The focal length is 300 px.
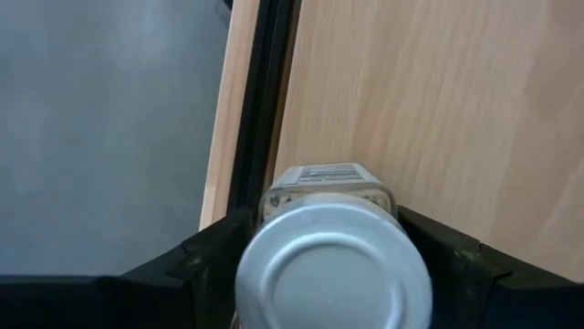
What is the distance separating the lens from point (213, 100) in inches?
41.20

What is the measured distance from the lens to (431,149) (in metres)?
0.161

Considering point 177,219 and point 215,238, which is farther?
point 177,219

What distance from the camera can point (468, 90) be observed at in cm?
15.6

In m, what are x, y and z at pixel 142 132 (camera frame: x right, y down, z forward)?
(-0.561, -0.128, 1.091)

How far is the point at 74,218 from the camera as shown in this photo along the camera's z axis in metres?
1.153

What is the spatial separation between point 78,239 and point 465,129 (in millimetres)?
1418

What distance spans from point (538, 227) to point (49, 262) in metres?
1.561

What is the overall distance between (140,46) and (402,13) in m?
1.146

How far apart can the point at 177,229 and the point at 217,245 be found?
1.154 metres

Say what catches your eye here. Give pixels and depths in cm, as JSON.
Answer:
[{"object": "shelf board", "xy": [438, 91], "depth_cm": 15.7}, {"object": "silver-white cap", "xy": [333, 265], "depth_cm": 6.6}]

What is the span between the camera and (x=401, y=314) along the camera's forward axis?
0.066m

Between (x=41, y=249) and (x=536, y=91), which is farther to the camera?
(x=41, y=249)

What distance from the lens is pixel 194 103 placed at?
41.61 inches

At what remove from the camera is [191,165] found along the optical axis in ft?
3.559

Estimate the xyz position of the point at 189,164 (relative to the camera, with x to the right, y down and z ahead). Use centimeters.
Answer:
(-38.5, -1.0, 108.5)

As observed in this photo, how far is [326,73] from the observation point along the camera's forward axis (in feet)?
0.541

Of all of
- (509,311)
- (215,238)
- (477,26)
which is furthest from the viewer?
(477,26)
